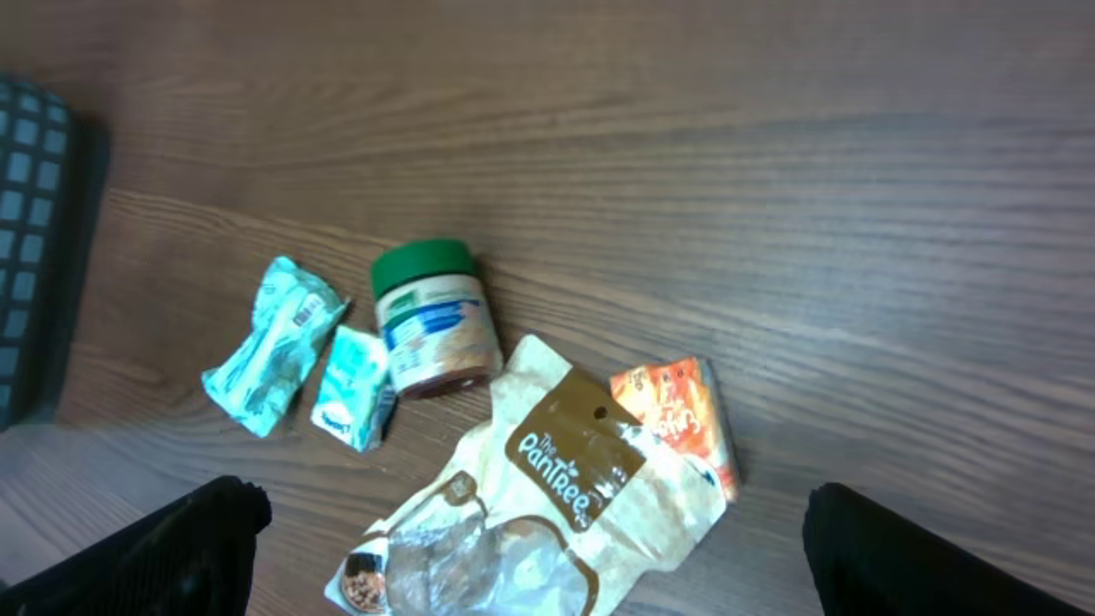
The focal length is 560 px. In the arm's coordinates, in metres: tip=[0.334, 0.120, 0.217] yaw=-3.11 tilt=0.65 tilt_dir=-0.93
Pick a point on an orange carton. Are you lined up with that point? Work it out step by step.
Orange carton: pixel (668, 394)
Where the gripper would land if it went straight down: (703, 408)
Offset right in the image ≈ -0.019 m
Offset up in the image ≈ 0.007 m
Image right, in the arm's axes = (cos(yaw), sin(yaw)) = (cos(-3.11), sin(-3.11)) = (-1.000, -0.032)
Image up, in the arm's axes = (-sin(yaw), cos(yaw)) = (0.032, -1.000)
Move = offset right · image right + offset up · image up = -0.019 · (-1.000, -0.032) + 0.007 · (0.032, -1.000) = (0.019, -0.006) m
Goal = tip + move = (0.334, 0.120) + (0.019, -0.006) = (0.353, 0.114) m
Length of the move = √(0.019² + (-0.006)²) = 0.01992 m
Lined up (within 0.02 m)? 0.01992 < 0.02, so yes
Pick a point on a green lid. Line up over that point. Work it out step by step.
Green lid: pixel (432, 257)
Where the gripper would land if it went straight down: (703, 408)
Offset right in the image ≈ -0.151 m
Offset up in the image ≈ 0.084 m
Image right, in the arm's axes = (cos(yaw), sin(yaw)) = (cos(-3.11), sin(-3.11)) = (-1.000, -0.032)
Image up, in the arm's axes = (-sin(yaw), cos(yaw)) = (0.032, -1.000)
Move = offset right · image right + offset up · image up = -0.151 · (-1.000, -0.032) + 0.084 · (0.032, -1.000) = (0.154, -0.079) m
Goal = tip + move = (0.334, 0.120) + (0.154, -0.079) = (0.488, 0.041) m
Length of the move = √(0.154² + (-0.079)²) = 0.173 m
Lined up before the move (within 0.02 m)? 0.173 ≥ 0.02, so no
